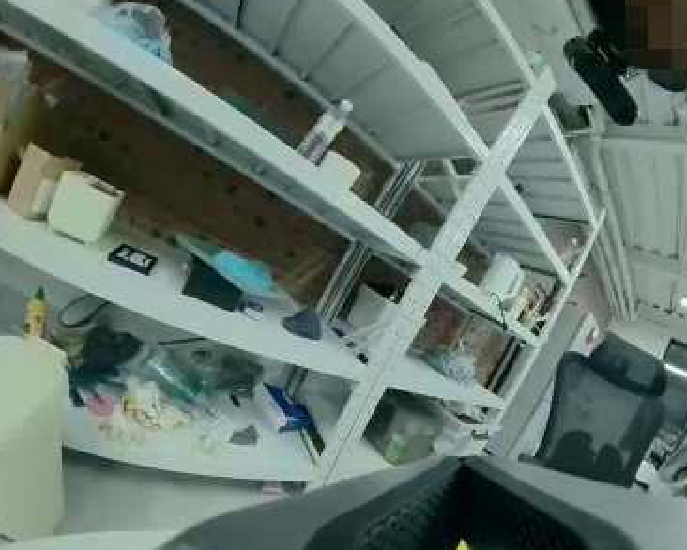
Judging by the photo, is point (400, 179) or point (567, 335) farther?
point (567, 335)

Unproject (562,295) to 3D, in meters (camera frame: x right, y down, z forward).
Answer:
(1.210, 0.092, 1.271)

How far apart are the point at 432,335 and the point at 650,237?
109.02 inches

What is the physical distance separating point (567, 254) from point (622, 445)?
1.126 m

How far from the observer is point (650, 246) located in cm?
196.9

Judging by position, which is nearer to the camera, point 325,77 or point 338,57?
point 338,57

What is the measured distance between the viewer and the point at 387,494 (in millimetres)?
70

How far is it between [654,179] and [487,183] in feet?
7.088

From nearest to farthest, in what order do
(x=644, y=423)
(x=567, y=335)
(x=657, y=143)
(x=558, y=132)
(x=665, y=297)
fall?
(x=644, y=423) → (x=558, y=132) → (x=657, y=143) → (x=567, y=335) → (x=665, y=297)

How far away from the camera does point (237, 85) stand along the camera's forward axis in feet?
3.562

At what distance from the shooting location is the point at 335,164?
70.7cm

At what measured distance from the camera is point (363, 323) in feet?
4.306

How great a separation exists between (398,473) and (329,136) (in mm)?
802

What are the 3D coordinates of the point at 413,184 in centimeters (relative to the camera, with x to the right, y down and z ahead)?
(33.4, -46.5, 140.2)

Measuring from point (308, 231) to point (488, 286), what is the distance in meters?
0.864

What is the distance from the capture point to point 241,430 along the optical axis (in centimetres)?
90.3

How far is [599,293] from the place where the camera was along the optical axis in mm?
2880

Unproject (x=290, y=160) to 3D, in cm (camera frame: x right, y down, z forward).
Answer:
(-12.7, -25.3, 65.2)

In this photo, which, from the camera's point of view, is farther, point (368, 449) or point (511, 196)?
point (368, 449)

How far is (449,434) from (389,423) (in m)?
0.298

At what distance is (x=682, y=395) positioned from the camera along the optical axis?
199.1 cm

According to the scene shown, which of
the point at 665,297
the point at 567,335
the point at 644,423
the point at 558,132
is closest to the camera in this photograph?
the point at 644,423

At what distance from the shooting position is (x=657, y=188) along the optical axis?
1.423m
